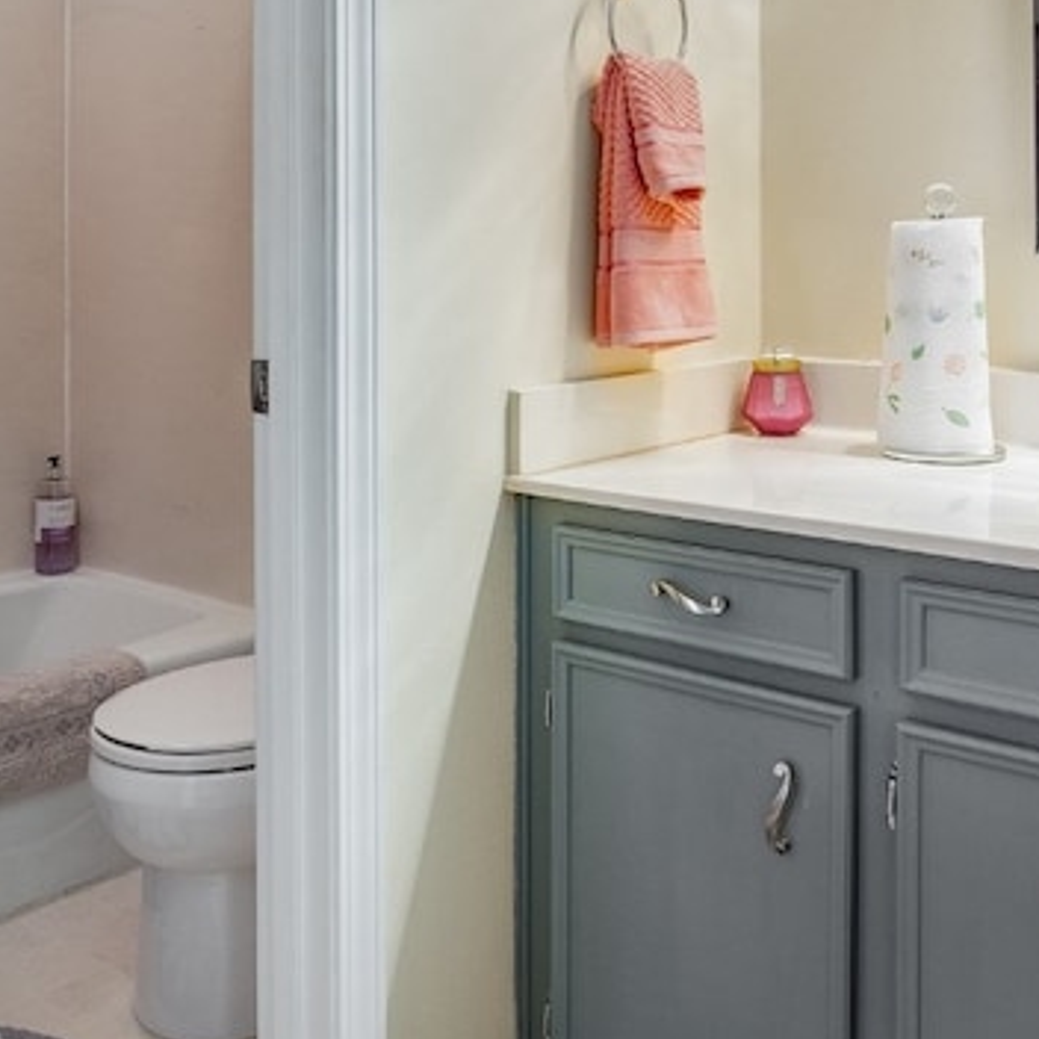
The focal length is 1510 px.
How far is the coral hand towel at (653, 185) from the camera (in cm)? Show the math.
Edge pixels: (648, 57), (648, 352)
Physical size: about 37.9 cm
Size in pixels = 352 - 57 = 295 px
Depth = focal length * physical size / size in pixels = 1510 * 37.9 / 295 = 194.0 cm
